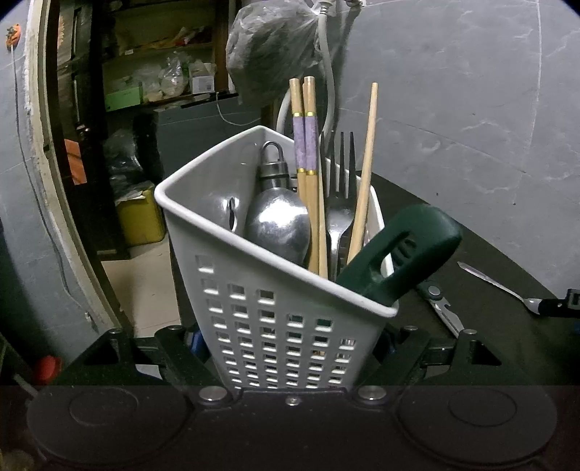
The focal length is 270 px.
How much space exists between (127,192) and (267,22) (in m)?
1.368

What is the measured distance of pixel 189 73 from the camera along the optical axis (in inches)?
59.15

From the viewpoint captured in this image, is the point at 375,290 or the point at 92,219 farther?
the point at 92,219

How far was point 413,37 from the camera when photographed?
393mm

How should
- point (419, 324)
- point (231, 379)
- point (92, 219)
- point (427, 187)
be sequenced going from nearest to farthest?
point (231, 379), point (419, 324), point (427, 187), point (92, 219)

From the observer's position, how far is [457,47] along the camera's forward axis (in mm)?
319

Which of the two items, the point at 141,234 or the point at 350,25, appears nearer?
the point at 350,25

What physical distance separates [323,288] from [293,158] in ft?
0.363

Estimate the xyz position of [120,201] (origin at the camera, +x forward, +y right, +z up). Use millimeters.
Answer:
(1366, -1036, 283)

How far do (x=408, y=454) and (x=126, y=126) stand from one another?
2.039 m

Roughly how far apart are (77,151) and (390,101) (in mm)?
1529

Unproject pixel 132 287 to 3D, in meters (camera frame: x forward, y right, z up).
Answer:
(1.295, -0.886, -0.210)

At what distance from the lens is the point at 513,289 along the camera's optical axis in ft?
0.966

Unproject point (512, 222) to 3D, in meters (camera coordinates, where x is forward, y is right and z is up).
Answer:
(0.344, 0.366, 0.045)

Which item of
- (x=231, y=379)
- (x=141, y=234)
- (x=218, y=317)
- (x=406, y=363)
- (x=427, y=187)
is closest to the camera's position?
(x=406, y=363)

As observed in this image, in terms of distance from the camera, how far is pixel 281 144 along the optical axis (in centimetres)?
16.5

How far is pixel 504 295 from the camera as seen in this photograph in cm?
28.5

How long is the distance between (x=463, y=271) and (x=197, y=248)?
367mm

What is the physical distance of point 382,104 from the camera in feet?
1.802

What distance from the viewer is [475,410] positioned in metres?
0.044

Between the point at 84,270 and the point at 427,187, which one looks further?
the point at 84,270

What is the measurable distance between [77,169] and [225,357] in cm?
163.8

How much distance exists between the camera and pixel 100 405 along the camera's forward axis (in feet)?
0.147
